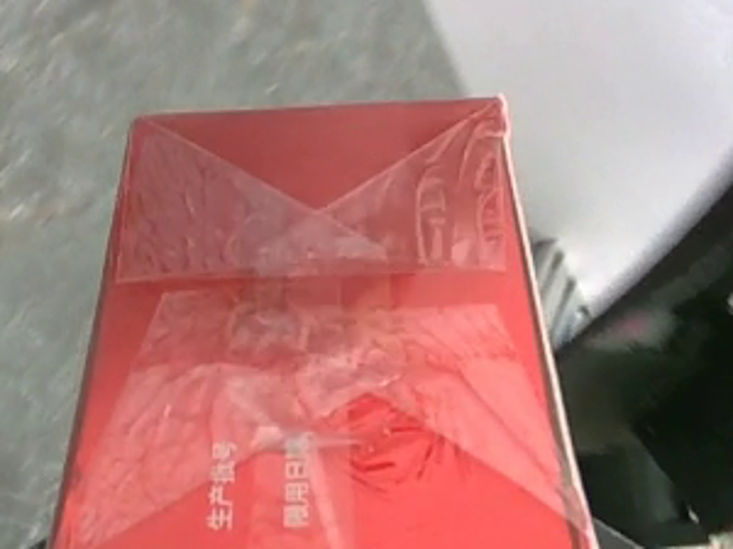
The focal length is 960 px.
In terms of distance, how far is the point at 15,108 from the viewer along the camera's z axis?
38.5 cm

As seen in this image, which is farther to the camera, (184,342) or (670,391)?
(670,391)

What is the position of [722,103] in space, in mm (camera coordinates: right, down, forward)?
(273, -131, 745)

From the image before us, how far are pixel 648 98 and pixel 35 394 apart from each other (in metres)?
0.56

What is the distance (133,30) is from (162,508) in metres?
0.42

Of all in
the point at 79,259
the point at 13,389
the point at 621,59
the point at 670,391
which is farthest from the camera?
the point at 621,59

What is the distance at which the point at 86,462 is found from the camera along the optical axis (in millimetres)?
74

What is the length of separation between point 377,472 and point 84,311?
338mm

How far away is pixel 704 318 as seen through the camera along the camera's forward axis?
255 mm

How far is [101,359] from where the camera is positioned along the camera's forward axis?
8.2 centimetres

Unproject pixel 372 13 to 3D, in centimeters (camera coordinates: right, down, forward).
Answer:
(0.4, -17.9, 66.8)

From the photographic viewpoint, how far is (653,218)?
82.1cm

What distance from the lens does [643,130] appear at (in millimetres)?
775

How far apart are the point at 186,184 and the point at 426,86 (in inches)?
25.00

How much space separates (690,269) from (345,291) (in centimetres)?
18.2

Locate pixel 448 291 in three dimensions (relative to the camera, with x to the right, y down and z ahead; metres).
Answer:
(0.007, 0.002, 0.086)

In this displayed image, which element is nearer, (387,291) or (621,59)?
(387,291)

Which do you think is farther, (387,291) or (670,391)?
(670,391)

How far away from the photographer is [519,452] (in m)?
0.07

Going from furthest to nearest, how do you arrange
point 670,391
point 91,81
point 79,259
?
point 91,81 → point 79,259 → point 670,391

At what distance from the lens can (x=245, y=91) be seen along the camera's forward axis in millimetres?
522

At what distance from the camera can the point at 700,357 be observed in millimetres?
264
